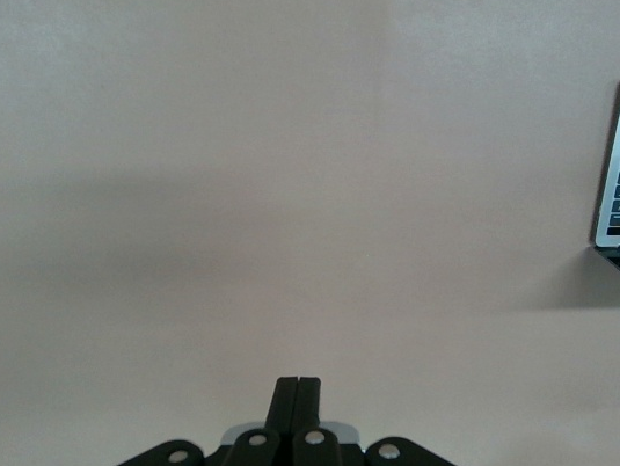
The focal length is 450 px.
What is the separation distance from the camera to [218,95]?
522 mm

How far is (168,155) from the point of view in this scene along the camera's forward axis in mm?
544

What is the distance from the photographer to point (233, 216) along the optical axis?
0.57 meters

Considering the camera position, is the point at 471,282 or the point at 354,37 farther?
the point at 471,282

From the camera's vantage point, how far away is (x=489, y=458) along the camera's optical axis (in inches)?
26.82

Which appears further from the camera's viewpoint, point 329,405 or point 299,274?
point 329,405

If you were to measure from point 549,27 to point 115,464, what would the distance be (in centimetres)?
83.5

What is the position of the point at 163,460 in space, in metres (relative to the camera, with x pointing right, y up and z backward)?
(-0.035, -0.054, -0.108)

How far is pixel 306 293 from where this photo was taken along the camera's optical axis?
59.7 centimetres

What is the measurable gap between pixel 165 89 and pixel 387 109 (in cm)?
25.8

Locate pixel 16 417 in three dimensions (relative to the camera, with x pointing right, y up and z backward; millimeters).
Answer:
(-422, -267, -658)

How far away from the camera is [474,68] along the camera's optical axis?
0.51m

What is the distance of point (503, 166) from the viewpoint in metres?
0.55

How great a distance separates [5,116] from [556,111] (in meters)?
0.65

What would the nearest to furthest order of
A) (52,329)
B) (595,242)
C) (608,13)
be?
(608,13) < (595,242) < (52,329)

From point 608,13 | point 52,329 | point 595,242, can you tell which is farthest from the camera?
point 52,329

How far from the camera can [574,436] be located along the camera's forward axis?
66.9cm

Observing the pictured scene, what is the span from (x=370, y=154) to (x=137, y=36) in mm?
295

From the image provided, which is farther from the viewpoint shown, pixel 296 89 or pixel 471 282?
pixel 471 282

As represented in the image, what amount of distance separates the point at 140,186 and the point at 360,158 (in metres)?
0.27

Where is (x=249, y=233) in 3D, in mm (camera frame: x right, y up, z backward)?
(-76, -1, -572)

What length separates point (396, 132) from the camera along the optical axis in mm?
534

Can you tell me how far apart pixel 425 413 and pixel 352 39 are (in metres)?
0.52
